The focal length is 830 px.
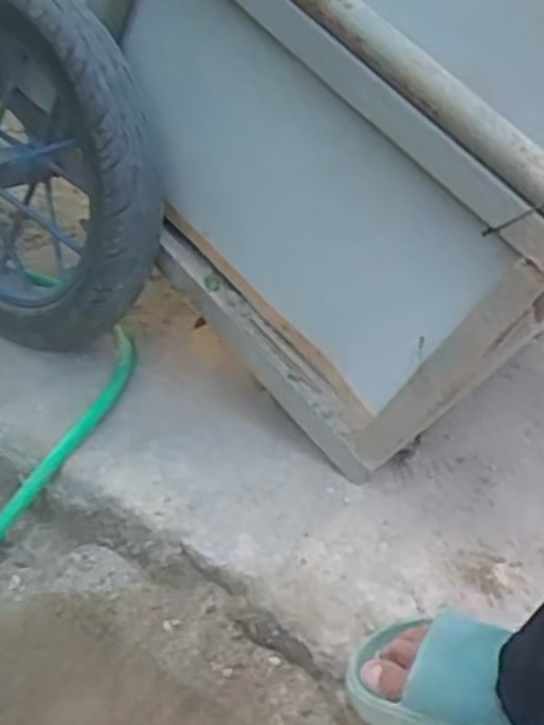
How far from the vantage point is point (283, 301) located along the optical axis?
1.080 metres

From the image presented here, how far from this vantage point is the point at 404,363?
1.095 meters

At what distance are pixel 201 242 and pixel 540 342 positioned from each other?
596 mm

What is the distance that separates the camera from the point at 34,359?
1.124 metres

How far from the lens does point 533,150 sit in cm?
72.5

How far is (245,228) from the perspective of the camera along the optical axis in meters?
1.031

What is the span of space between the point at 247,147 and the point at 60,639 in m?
0.583

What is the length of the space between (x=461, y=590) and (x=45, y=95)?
76.2cm

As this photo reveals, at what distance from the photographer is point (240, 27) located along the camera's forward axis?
86.7 cm

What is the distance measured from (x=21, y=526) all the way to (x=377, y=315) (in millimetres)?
510

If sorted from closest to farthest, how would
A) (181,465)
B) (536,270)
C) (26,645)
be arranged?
(536,270) < (26,645) < (181,465)

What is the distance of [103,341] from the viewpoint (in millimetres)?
1140

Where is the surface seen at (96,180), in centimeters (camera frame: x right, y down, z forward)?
(-19.4, -20.2, 90.6)

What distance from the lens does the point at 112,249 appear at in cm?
96.5

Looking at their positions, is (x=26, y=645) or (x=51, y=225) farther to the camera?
(x=51, y=225)

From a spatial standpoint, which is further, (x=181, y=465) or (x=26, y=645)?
(x=181, y=465)

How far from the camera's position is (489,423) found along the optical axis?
111.2 cm

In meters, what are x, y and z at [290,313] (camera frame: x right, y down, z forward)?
(0.024, -0.065, 1.088)

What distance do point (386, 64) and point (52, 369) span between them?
60.1cm

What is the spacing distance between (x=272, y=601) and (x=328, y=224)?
0.466m

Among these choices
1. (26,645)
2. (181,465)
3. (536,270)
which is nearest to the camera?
(536,270)

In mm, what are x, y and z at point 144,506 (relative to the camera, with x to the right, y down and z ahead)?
(-140, 158, 910)
